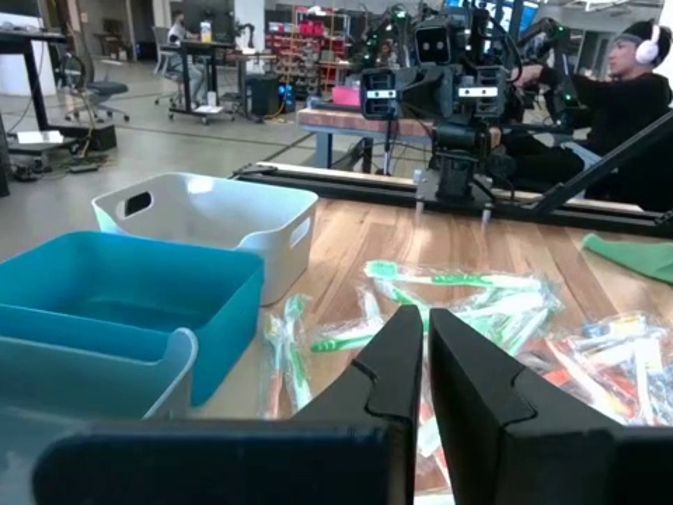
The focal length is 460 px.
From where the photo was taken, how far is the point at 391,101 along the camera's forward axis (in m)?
0.59

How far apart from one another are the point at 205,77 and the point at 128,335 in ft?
17.31

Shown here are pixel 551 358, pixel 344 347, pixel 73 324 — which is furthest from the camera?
pixel 344 347

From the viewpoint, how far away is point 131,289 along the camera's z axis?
0.45m

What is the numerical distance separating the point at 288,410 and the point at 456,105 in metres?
0.43

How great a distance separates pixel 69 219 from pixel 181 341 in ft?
11.17

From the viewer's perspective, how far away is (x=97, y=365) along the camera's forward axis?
0.30 metres

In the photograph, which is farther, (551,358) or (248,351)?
(248,351)

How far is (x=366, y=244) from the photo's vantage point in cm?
61.7

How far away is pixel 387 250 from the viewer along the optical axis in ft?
1.98

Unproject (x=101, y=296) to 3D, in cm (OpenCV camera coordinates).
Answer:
(-22.3, 4.3, 45.7)

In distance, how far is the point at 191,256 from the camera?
0.42 m

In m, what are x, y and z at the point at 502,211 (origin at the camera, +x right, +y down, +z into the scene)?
(0.279, -0.069, 0.737)

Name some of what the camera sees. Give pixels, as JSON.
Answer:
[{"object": "person", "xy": [621, 97]}]

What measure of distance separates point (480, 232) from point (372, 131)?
1139 mm

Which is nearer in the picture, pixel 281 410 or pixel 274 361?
pixel 281 410

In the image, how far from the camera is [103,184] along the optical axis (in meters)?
3.90

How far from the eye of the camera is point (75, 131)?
448.3 cm
